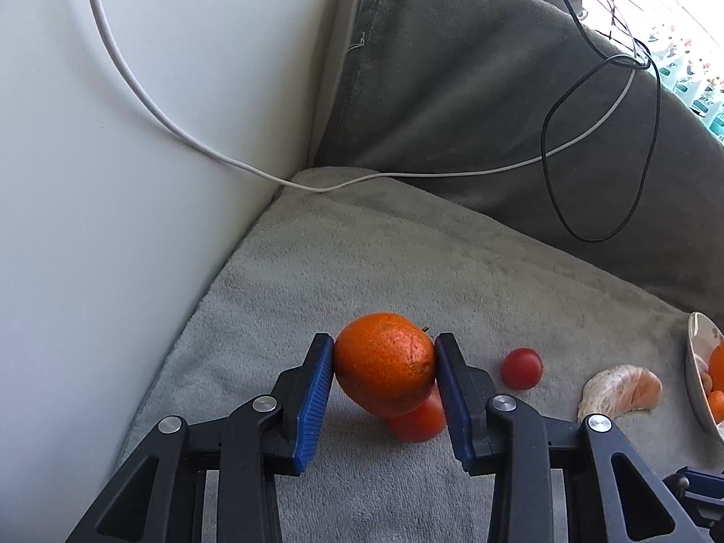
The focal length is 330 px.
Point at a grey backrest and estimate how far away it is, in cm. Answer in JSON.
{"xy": [496, 91], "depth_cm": 21.7}
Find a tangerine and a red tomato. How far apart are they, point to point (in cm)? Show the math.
Tangerine: at (383, 362), depth ≈ 10.6 cm
Red tomato: at (417, 416), depth ≈ 12.3 cm
Difference in the image plane ≈ 3.4 cm
Depth difference = 12.3 - 10.6 = 1.7 cm
Total distance = √(difference in the image plane² + depth difference²) = √(3.4² + 1.7²) = 3.8 cm
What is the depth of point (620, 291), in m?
0.268
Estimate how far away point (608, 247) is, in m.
0.291
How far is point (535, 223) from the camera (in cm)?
29.4
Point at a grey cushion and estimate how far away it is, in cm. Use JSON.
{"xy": [391, 250], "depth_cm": 22.0}
